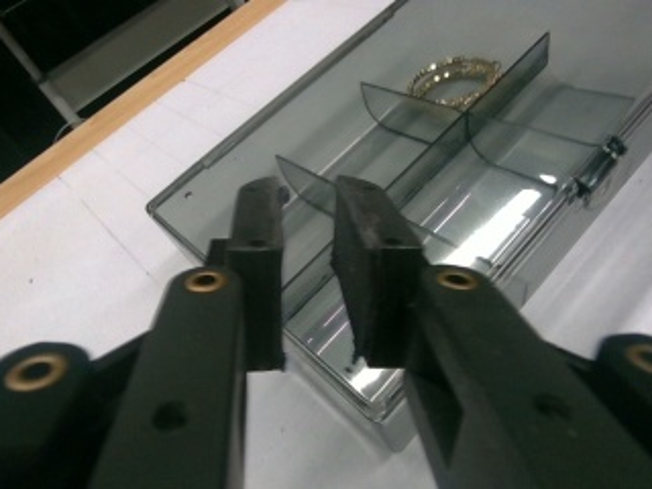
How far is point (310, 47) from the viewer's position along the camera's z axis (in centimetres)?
31.5

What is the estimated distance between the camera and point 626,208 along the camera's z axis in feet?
0.567

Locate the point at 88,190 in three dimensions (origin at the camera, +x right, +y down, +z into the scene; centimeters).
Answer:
(-15.9, -3.6, 28.2)

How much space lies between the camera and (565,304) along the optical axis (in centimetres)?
15.6

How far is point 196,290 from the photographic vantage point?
0.076 meters

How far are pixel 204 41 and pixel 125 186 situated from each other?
22.3cm

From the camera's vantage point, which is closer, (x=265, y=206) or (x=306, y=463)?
(x=265, y=206)

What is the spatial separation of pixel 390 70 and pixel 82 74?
150.7cm

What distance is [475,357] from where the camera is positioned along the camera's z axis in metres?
0.062

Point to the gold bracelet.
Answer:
(455, 82)

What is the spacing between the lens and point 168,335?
0.211 feet

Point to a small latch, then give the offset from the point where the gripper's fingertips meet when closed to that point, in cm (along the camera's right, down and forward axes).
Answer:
[610, 153], offset (8.5, -2.1, 2.4)

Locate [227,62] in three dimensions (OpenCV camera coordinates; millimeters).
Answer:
(-78, -143, 340)

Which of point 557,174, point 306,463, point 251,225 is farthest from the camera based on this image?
point 557,174

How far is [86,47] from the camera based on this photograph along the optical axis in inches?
53.84

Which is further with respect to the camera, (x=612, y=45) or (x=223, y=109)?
(x=223, y=109)

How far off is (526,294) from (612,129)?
0.055m

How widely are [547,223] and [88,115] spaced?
1650 mm

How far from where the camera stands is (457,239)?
18.2 cm
